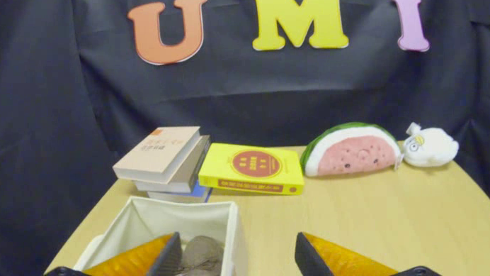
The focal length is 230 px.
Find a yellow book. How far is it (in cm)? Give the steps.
Pixel: (251, 168)
Opposite edges: (202, 164), (302, 173)
Size in pixels = √((302 − 202)² + (173 − 164)²) = 100 px
Real size ≈ 25.6 cm
Depth = focal length × real size ÷ size in pixels = 230 × 25.6 ÷ 100 = 58.9 cm
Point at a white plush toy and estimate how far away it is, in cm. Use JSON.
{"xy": [429, 147], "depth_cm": 52.3}
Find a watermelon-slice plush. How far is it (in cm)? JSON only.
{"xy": [350, 152], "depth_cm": 55.8}
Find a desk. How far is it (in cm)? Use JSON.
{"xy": [388, 212], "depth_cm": 43.2}
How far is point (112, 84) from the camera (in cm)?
85.9
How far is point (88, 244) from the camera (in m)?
0.387
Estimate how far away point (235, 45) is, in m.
0.780
